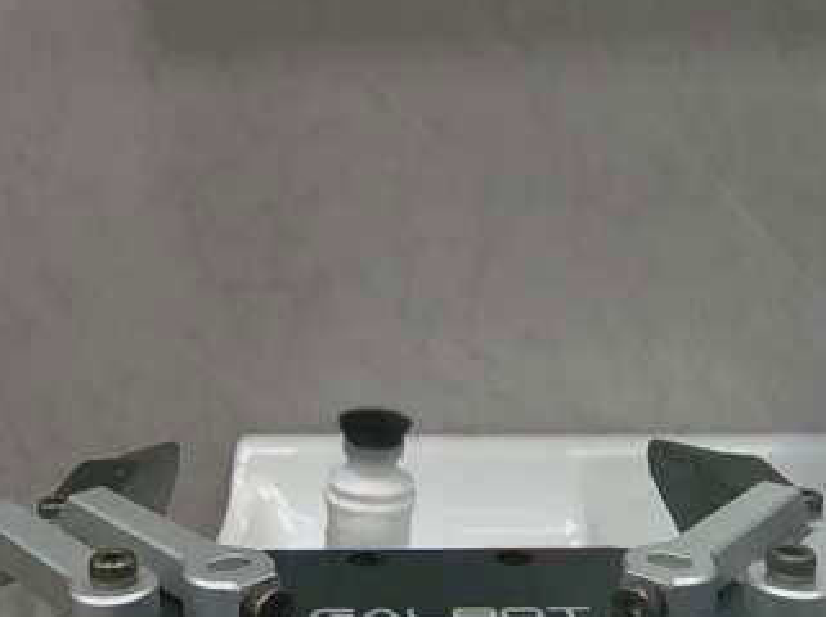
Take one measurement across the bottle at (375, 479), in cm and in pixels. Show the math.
Physical span ≈ 3.5 cm
Edges: (330, 479), (413, 479)
Span in the image = 413 - 330 = 83 px
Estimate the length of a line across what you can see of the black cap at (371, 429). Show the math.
Physical span ≈ 2.9 cm
Edges: (340, 429), (410, 429)
Span in the image = 410 - 340 = 70 px
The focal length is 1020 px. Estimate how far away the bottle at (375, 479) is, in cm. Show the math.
Depth = focal length × physical span / span in the image = 1020 × 3.5 / 83 = 43.0 cm
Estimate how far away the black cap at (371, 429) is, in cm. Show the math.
Depth = focal length × physical span / span in the image = 1020 × 2.9 / 70 = 42.3 cm
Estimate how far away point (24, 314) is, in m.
0.649
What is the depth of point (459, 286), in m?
0.632
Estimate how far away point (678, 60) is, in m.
0.607
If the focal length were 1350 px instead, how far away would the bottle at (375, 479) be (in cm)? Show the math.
Depth = focal length × physical span / span in the image = 1350 × 3.5 / 83 = 56.9 cm
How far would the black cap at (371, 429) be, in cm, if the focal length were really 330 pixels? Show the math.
Depth = focal length × physical span / span in the image = 330 × 2.9 / 70 = 13.7 cm
